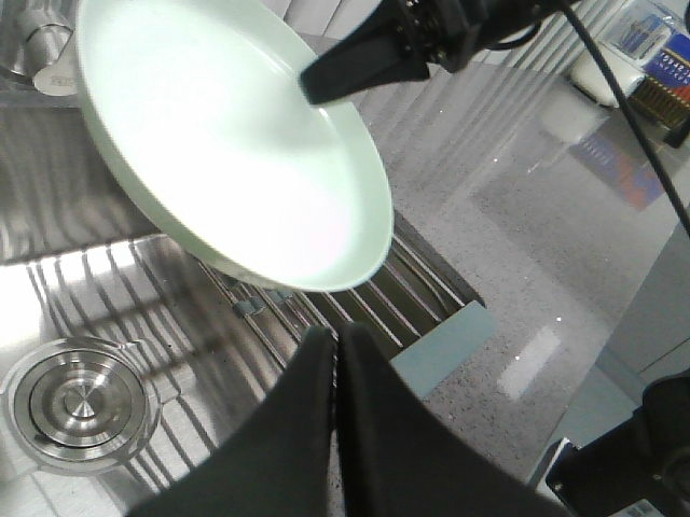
<question>Distance of pixel [587, 228] from the lens? Tell me briefly.</question>
<answer>Close to 861 millimeters.</answer>
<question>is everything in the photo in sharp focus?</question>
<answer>no, the dark parts close to the camera at the bottom are blurry.</answer>
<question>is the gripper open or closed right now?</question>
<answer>it's open</answer>
<question>Please tell me the depth of pixel [601, 498] as seen from the camera. Tell me briefly.</question>
<answer>Around 443 millimeters.</answer>
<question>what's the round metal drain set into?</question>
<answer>the metal sink</answer>
